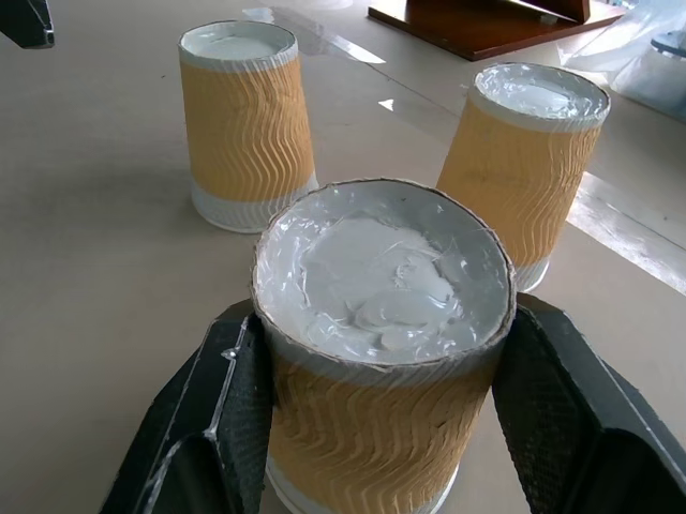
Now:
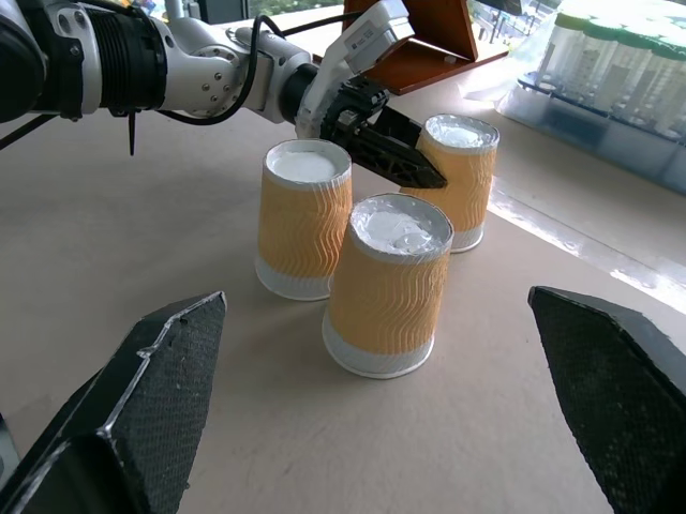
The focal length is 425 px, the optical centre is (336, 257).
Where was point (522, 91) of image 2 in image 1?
[657, 57]
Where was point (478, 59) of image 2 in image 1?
[589, 21]
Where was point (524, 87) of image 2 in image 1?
[661, 51]
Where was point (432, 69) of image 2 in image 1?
[523, 30]
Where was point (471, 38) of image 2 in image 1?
out of view
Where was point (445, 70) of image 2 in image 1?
[540, 32]
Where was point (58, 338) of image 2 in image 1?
out of view
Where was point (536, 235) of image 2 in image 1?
[669, 283]
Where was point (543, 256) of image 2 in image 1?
[683, 326]
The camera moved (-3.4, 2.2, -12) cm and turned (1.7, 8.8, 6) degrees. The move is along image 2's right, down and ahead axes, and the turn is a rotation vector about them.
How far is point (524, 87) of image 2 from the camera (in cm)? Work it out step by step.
Match in image 1: (661, 51)
Lens distortion: small
With the camera's turn undone = (661, 51) rotated by (-1.7, -8.8, -6) degrees = (545, 58)
Parallax in y = 58 − 87 = -29 px
Pixels from centre = 58 − 257 = -199 px
Depth = (focal length × move down − pixels from centre × move ahead) / parallax = (425 × 2.2 − (-199) × (-12)) / (-29) = (935 − 2388) / (-29) = -1453 / (-29) = 50.1 cm
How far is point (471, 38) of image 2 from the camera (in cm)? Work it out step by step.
Match in image 1: out of view, so can't triangulate
Estimated depth ≈ 58.2 cm
